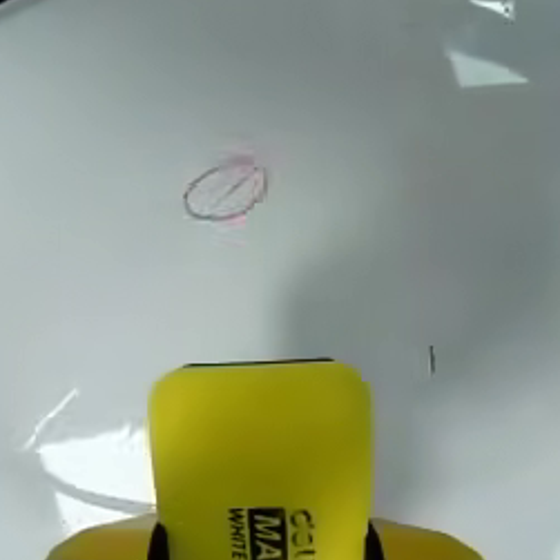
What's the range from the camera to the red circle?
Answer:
0.185 metres.
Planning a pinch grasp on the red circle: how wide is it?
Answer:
0.034 metres.
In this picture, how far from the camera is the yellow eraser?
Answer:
0.094 metres.
